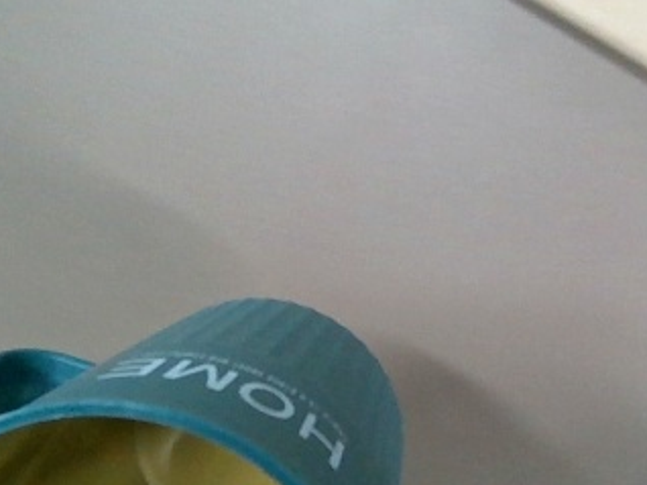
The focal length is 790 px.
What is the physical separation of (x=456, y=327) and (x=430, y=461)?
0.057 metres

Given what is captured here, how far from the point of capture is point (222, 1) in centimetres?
31.5

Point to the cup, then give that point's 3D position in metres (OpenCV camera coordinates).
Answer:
(169, 483), at (-0.039, 0.063, 0.211)

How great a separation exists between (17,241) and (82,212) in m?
0.031

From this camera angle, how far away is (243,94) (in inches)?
12.47

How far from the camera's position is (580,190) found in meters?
0.290

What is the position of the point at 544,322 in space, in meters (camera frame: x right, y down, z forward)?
(0.086, 0.031, 0.298)

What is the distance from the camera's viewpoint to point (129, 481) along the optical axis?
20.6 centimetres

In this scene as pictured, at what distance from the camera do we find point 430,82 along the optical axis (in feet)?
0.983

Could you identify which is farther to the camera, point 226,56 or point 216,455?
point 226,56

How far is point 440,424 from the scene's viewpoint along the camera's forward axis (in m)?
0.312

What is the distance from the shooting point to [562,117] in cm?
28.9

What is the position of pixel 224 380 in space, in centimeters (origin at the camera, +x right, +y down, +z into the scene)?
(-1.7, 2.4, 13.8)

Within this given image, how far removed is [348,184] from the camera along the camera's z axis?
1.020 feet

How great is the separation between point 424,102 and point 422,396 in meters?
0.116

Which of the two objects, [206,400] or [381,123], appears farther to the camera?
[381,123]

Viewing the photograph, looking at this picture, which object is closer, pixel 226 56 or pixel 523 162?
pixel 523 162

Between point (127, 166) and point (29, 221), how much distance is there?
0.049m
